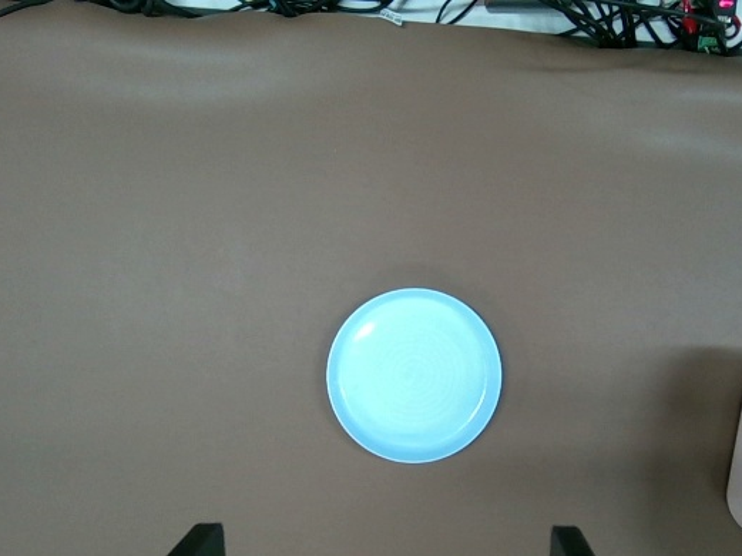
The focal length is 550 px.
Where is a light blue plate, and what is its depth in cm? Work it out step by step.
Location: (415, 369)
Edges: (326, 375), (500, 375)
Size in the image = 500 - 326 = 174 px
True size ≈ 18.6 cm
Depth = focal length · true size / size in the image = 550 · 18.6 / 174 = 58.8 cm
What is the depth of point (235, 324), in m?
0.600
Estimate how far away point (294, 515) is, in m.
0.603
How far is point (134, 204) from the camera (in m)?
0.596
